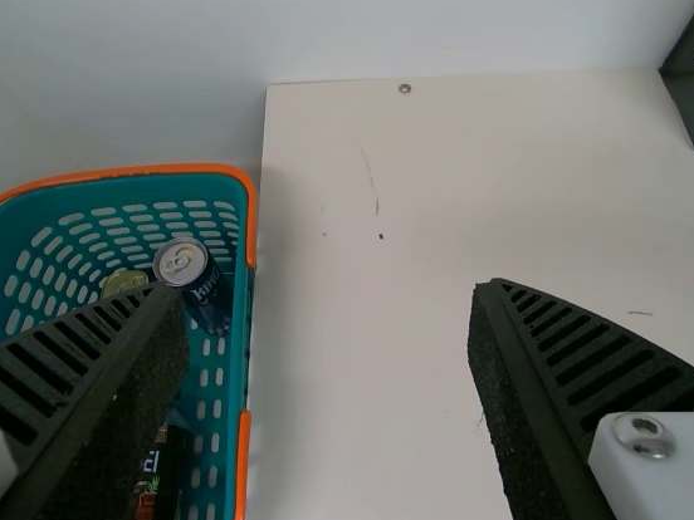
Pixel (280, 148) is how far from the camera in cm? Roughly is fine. 56 cm
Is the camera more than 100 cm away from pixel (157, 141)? No
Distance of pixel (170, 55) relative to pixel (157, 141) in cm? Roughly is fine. 15 cm
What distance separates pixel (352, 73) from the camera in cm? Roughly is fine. 59 cm
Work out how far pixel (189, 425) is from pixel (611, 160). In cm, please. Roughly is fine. 56 cm
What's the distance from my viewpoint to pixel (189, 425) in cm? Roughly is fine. 56 cm
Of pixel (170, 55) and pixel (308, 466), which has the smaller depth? Pixel (308, 466)
